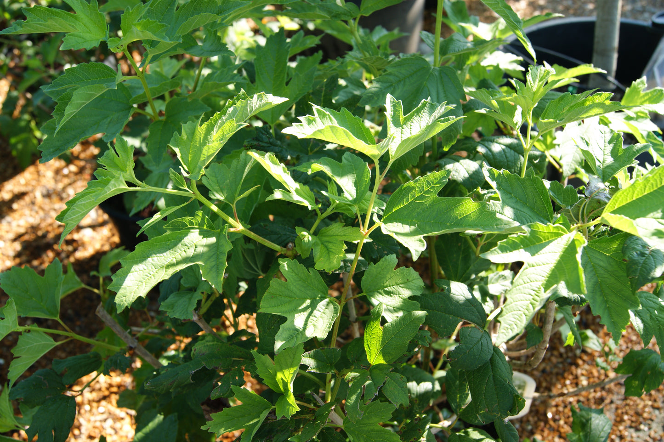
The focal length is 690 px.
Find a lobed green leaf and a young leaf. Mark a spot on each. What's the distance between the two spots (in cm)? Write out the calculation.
Lobed green leaf: pixel (299, 304), depth ≈ 62.6 cm
Young leaf: pixel (435, 213), depth ≈ 60.9 cm
Gap in the image plane ≈ 14.5 cm
Depth gap = 62.6 - 60.9 = 1.7 cm
Distance = sqrt(gap in the image plane^2 + depth gap^2) = sqrt(14.5^2 + 1.7^2) = 14.6 cm
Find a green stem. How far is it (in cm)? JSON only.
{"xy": [351, 272], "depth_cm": 65.2}
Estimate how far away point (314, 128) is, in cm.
57.1
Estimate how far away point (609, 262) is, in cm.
58.4
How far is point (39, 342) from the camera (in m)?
0.774
